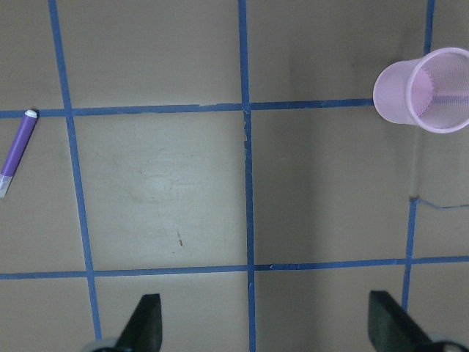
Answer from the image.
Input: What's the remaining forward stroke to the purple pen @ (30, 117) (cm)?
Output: 29.4 centimetres
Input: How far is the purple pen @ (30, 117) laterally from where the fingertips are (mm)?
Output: 284 millimetres to the left
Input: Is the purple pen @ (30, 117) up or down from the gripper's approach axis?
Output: up
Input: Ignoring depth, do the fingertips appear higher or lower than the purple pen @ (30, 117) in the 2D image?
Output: lower
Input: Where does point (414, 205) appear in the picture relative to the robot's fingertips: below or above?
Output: above
